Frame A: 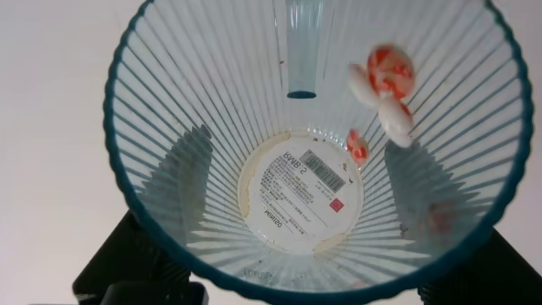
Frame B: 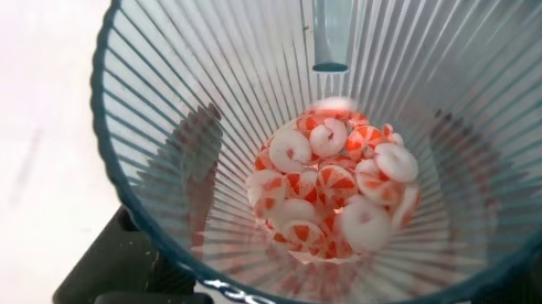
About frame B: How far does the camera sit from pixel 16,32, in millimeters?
323 mm

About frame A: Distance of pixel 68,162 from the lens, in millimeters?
306 mm

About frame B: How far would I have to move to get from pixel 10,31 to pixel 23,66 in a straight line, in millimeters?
39 mm

